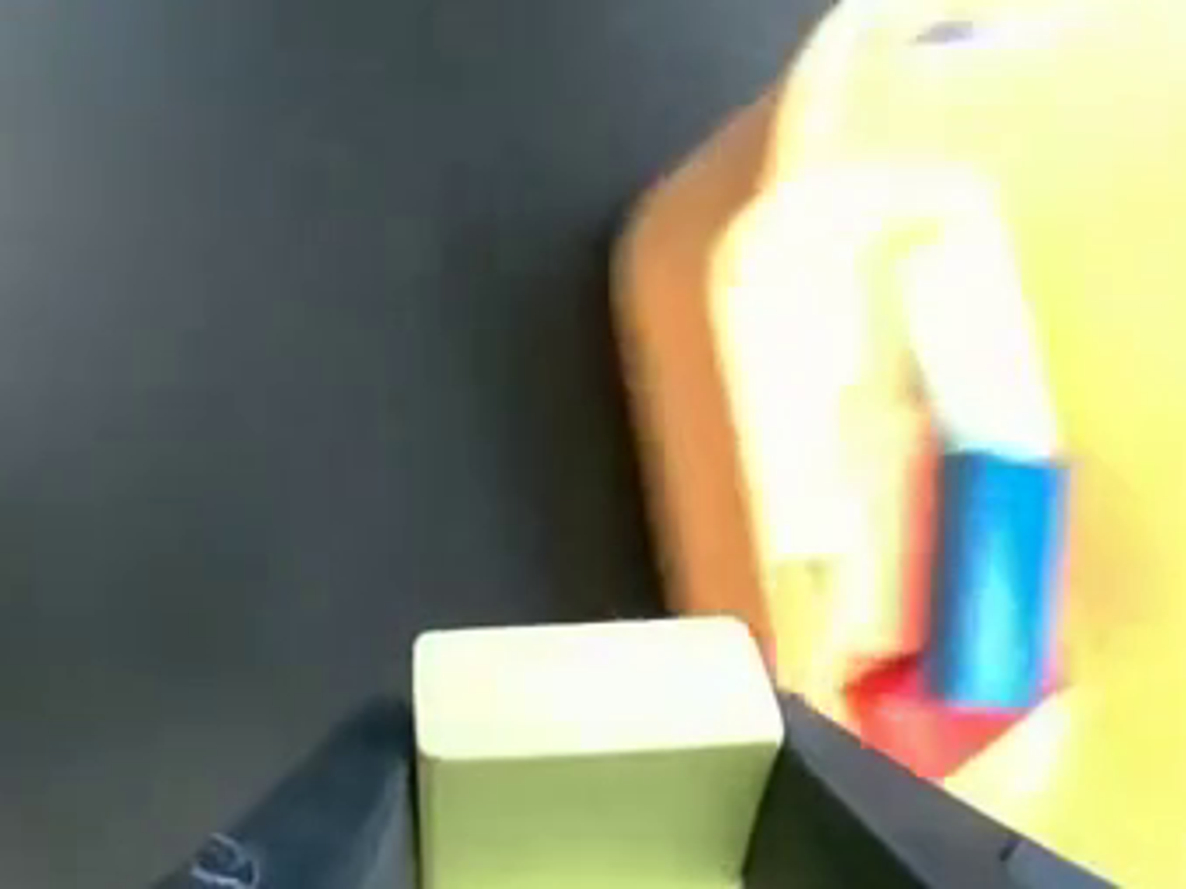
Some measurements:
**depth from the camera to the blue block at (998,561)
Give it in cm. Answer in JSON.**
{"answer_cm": 27.5}

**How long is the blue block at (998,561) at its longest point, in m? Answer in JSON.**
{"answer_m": 0.061}

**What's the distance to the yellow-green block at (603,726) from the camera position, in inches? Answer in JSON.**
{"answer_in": 3.5}

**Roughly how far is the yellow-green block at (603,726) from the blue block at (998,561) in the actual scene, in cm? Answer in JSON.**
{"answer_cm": 21.8}

